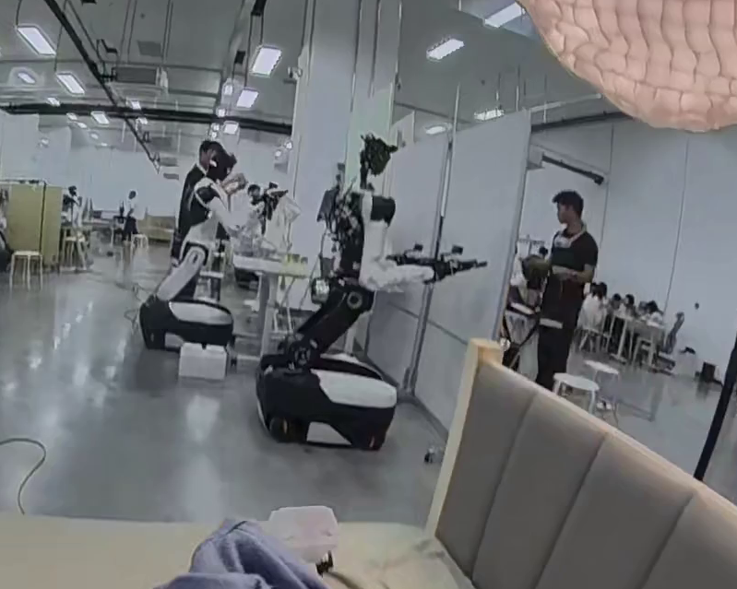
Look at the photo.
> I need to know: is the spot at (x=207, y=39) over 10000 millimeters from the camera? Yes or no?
no
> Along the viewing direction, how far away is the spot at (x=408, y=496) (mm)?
That's 2136 millimeters.
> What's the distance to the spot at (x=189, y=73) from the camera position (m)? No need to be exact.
It's about 6.76 meters away.
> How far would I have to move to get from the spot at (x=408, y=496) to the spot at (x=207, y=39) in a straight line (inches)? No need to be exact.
Straight line: 269 inches.
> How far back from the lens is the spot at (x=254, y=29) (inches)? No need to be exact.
Approximately 250 inches.
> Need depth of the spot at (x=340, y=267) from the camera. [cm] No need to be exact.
261 centimeters from the camera.
